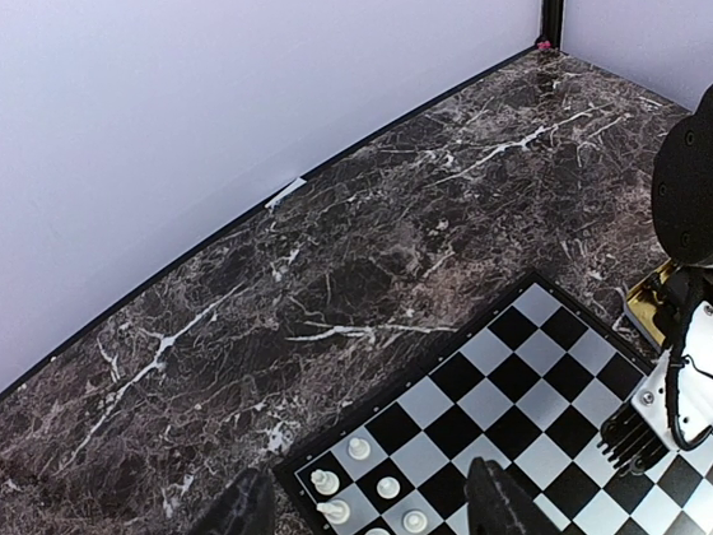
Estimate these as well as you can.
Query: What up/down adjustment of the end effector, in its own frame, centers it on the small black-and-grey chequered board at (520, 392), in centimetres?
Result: 13.4 centimetres down.
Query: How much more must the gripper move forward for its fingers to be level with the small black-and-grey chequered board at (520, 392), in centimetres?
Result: 17.5 centimetres.
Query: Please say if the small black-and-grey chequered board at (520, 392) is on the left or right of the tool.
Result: Right.
